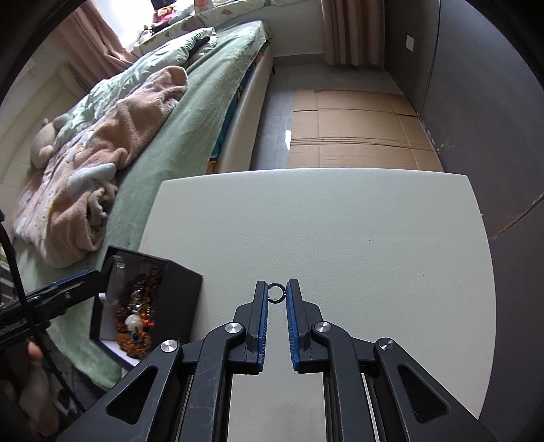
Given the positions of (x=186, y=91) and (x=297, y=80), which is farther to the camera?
(x=297, y=80)

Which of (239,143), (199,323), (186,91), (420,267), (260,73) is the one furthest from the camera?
(260,73)

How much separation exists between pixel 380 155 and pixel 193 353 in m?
0.89

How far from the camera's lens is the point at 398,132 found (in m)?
0.77

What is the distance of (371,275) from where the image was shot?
0.17 meters

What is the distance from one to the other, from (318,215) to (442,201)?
15.0 centimetres

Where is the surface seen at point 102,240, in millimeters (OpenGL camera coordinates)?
(-292, -11, -267)

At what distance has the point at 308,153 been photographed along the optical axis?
0.81 m

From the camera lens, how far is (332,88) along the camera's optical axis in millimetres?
985

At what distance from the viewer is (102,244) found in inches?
10.41

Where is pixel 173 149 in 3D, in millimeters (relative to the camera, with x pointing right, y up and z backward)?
(-181, 151, -323)

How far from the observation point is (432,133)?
2.220 ft

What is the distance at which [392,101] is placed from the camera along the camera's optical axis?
864 millimetres

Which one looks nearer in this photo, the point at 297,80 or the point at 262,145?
the point at 262,145

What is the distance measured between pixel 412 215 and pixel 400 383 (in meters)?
0.19

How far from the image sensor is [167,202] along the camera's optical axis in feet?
0.85

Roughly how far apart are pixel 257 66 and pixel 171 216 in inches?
36.62

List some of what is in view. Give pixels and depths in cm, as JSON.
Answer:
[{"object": "pale table", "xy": [340, 221], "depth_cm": 20.0}]
